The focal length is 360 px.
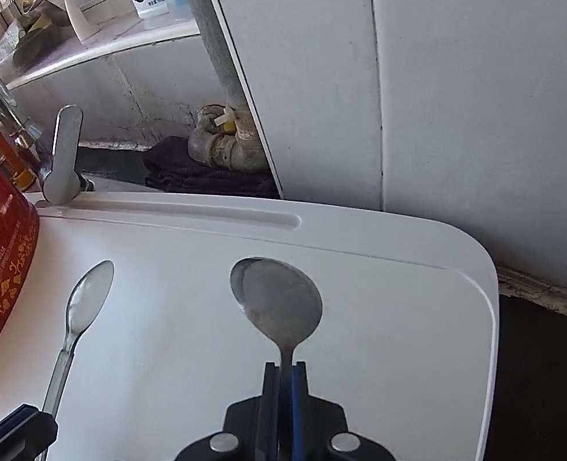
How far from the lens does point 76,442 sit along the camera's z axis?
0.524 feet

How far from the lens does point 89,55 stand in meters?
0.34

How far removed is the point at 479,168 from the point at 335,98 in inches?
3.57

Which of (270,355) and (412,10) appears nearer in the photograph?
(412,10)

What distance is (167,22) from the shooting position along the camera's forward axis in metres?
0.29

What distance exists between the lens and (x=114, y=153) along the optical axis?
0.46 meters

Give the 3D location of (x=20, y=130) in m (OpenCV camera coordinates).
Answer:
(-0.289, -0.125, 0.302)

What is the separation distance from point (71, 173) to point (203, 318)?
0.765 feet

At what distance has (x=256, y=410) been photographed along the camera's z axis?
0.09m

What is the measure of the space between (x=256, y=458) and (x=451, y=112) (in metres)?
0.17

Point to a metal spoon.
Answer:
(281, 300)

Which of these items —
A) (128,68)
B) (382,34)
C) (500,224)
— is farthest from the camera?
(128,68)

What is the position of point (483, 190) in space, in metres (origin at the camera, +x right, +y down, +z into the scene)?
(0.118, -0.028, 0.185)

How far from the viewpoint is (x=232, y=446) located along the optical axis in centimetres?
7.0

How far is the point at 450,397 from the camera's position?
0.461 ft

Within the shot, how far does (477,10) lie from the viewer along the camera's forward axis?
4.41 inches

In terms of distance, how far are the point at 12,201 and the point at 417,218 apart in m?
0.36

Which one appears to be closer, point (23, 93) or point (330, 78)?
point (330, 78)

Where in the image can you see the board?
(399, 316)

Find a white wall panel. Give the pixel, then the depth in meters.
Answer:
(514, 101), 0.134 meters

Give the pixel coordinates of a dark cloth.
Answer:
[202,168]
